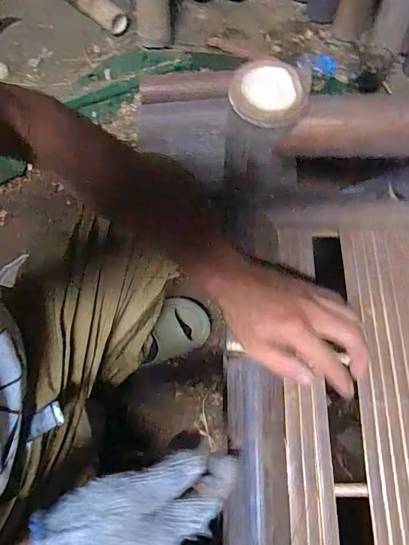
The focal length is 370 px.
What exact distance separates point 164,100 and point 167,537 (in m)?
0.781

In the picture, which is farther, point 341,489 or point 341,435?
point 341,435

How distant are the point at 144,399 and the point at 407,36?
1048 mm

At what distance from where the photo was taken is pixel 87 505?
29.7 centimetres

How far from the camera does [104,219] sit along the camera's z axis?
0.421 metres

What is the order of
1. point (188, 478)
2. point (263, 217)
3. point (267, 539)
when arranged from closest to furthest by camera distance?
point (188, 478)
point (267, 539)
point (263, 217)

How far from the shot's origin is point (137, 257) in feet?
1.467

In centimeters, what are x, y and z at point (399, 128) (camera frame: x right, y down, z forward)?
(19.3, -14.3, 35.1)

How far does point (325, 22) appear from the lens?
920mm

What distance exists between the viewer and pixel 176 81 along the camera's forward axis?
79.4 centimetres

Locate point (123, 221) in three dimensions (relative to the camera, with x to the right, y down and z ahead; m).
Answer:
(-0.094, -0.060, 0.425)

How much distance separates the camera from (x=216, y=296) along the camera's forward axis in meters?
0.337

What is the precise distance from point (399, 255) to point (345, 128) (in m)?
0.184

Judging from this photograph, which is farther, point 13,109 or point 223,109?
point 223,109

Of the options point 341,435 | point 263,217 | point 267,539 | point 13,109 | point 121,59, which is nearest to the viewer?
point 13,109

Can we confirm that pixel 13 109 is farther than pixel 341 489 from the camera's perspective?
No

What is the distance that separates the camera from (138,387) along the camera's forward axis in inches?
27.98

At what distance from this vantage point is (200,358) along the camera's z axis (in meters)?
0.718

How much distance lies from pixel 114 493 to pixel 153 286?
228 millimetres

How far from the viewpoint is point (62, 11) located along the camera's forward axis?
91.1 cm

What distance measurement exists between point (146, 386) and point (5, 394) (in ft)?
1.242

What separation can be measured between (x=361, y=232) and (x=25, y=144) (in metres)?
0.385

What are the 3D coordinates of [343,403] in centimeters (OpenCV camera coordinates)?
(26.1, 24.5, 70.5)
